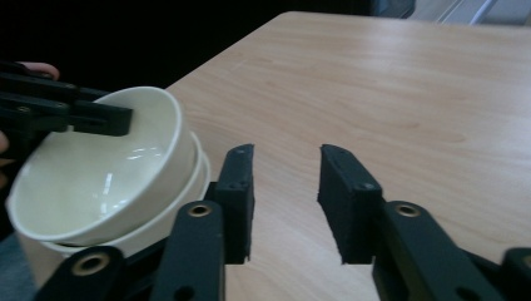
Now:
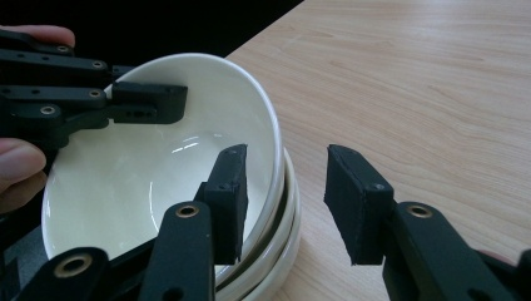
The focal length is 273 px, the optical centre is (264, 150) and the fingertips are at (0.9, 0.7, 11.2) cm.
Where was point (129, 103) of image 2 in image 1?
[87, 115]
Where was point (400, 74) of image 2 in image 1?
[317, 92]
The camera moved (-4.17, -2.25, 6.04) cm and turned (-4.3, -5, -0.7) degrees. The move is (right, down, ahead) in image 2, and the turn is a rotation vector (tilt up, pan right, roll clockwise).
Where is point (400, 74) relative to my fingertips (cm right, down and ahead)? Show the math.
Same point in image 1: (317, 92)
Lens distortion: small
With the camera's turn undone = (317, 92) rotated by (4.3, 5, 0.7) degrees = (344, 70)
Parallax in x = 344 − 400 = -56 px
Pixels from centre = 344 − 264 = 80 px
Depth = (focal length × move right − pixels from centre × move ahead) / parallax = (273 × (-4.17) − 80 × 6.04) / (-56) = (-1138.41 − 483.2) / (-56) = -1621.61 / (-56) = 29.0 cm
Right of the camera = (x − centre x) × depth / focal length = (400 − 264) × 29.0 / 273 = 14.4 cm
Down from the camera = (y − centre y) × depth / focal length = (74 − 150) × 29.0 / 273 = -8.1 cm
From the fingertips = (right, down, depth) − fingertips = (14.4, -8.1, 29.0) − (0.9, 0.7, 11.2) = (13.5, -8.8, 17.8) cm
Between the fingers? no
